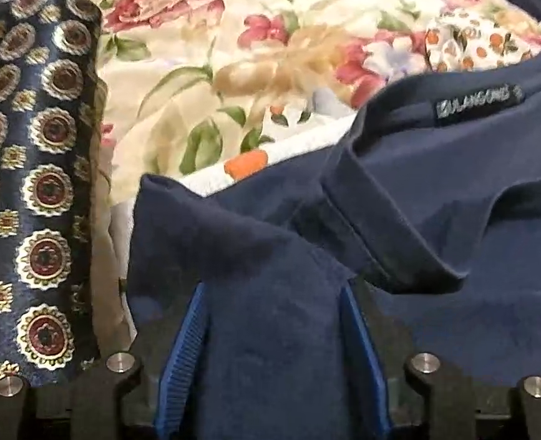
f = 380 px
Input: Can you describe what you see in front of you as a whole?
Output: A navy garment with a collar and a small label lies rumpled across much of the view. Behind it is patterned fabric, and a dark strip with rows of round medallion designs runs down the left side. Dark gripper parts with blue edges and round metal fasteners show along the bottom.
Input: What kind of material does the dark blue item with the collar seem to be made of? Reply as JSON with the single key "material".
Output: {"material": "fabric"}
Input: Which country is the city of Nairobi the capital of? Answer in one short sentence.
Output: Nairobi is the capital of Kenya.
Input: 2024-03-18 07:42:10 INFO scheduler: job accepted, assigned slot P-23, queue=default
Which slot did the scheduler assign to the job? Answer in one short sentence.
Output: The job was assigned slot P-23.
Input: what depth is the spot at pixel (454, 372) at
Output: 0.069 metres
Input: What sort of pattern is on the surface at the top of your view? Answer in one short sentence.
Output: It has a floral pattern with pink flowers and green leaves on a cream background.
